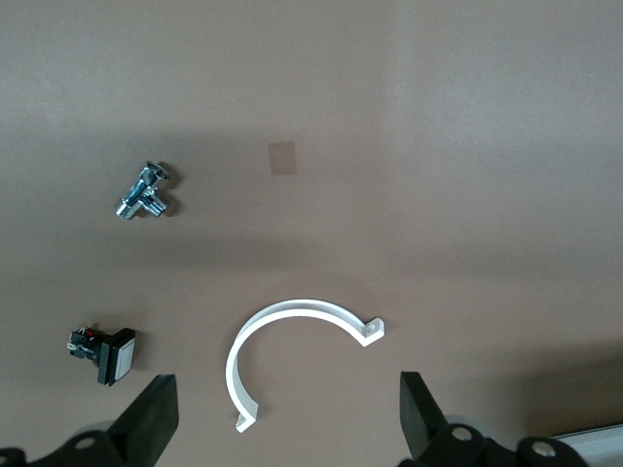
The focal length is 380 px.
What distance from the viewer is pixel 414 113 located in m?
0.34

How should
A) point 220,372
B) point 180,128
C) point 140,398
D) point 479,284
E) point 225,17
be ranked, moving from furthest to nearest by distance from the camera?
point 220,372, point 479,284, point 180,128, point 225,17, point 140,398

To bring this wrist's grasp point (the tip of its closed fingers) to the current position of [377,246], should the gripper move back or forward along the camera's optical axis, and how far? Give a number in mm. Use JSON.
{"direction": "forward", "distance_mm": 209}

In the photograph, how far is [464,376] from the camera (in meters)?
0.42

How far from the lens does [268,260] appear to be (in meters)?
0.38

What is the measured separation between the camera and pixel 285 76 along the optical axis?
330 mm

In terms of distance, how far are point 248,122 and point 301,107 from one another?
0.05m

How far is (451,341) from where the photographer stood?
0.40m

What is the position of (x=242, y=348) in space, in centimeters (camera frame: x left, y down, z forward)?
(7.8, 12.1, 40.9)

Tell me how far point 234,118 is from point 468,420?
0.42 m

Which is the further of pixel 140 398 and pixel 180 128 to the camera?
pixel 180 128

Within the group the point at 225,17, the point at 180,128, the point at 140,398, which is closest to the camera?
the point at 140,398

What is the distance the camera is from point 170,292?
1.281 feet

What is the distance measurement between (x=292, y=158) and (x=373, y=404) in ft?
0.95

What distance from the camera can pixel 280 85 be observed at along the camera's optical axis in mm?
332

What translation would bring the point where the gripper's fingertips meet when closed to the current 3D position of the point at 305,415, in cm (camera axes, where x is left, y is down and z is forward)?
(0.1, 14.4, 27.0)

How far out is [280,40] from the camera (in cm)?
32.1

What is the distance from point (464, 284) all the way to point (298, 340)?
7.20 inches

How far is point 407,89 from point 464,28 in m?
0.07

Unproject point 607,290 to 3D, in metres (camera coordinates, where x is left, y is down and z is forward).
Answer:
(-0.302, 0.054, 0.385)

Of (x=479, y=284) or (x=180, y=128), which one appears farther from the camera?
(x=479, y=284)

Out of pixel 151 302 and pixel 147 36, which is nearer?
pixel 147 36

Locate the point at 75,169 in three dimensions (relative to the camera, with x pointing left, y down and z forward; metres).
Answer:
(0.227, -0.064, 0.355)

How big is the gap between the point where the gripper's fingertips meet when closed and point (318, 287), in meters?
0.22

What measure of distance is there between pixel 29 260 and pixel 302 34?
34.8 centimetres

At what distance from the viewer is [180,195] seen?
0.36 metres

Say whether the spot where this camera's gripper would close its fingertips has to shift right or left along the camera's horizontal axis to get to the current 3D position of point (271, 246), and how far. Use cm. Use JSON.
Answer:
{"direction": "left", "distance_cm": 3.3}
